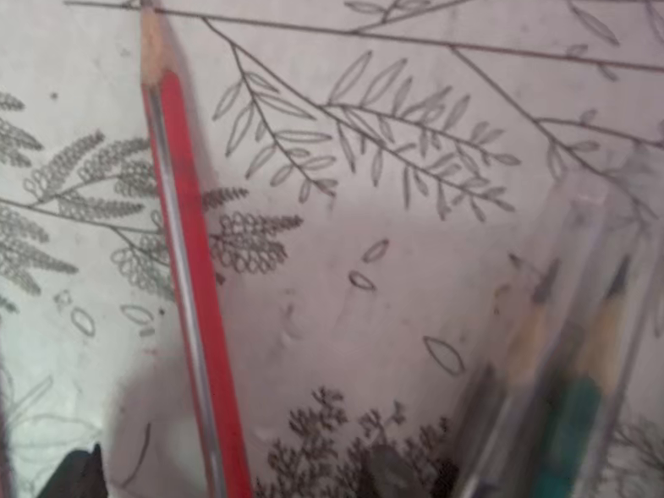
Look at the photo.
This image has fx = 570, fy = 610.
Question: Estimate depth: the spot at (410, 206). In millimeters, please. A rough figure will do. Answer in JSON.
Answer: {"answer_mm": 102}

Question: Estimate depth: the spot at (567, 210). In millimeters, please. A rough figure will do. Answer in JSON.
Answer: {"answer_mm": 104}

Question: Estimate depth: the spot at (163, 163). In millimeters, please. A rough figure will do. Answer in JSON.
Answer: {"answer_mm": 96}

Question: Estimate depth: the spot at (422, 126). In millimeters, please. A rough figure will do. Answer in JSON.
Answer: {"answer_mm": 101}

Question: Estimate depth: the spot at (268, 193). In millimeters, please. A rough figure will do. Answer in JSON.
Answer: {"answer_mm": 100}

Question: Estimate depth: the spot at (216, 303). In millimeters, please. A rough figure will do. Answer in JSON.
Answer: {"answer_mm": 101}

Question: How far off is the spot at (410, 206) from the spot at (163, 163)? In millimeters, please. A rough figure will do. Answer in JSON.
Answer: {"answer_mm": 43}

